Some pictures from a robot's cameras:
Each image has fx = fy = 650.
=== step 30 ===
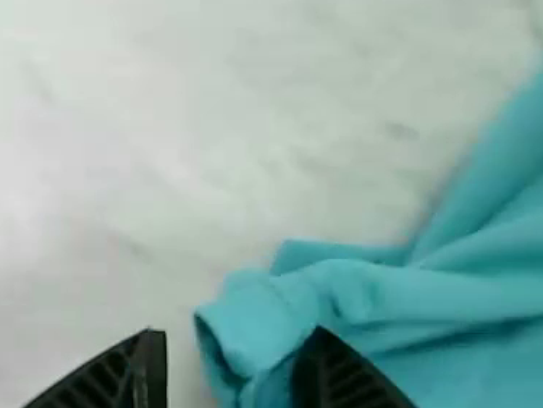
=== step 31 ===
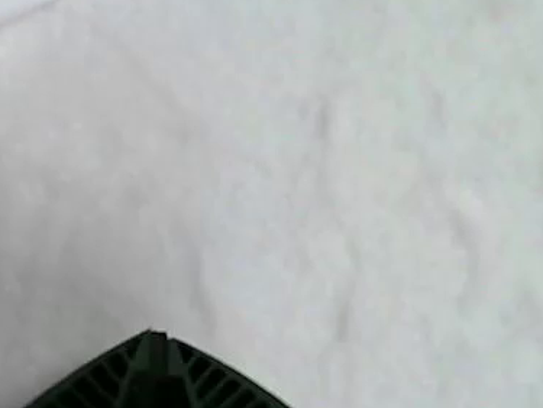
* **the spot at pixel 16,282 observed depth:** 13.8 centimeters
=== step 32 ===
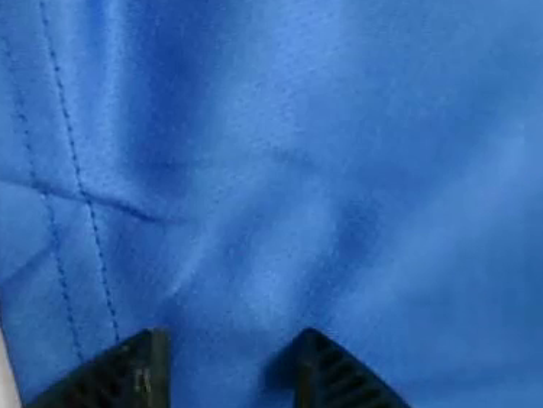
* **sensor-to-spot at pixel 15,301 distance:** 11.6 centimeters
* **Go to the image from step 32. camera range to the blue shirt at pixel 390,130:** 12.0 centimeters
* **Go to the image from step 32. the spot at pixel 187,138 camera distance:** 11.5 centimeters
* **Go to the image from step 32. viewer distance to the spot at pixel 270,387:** 12.2 centimeters
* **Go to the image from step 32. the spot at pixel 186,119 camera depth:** 11.5 centimeters
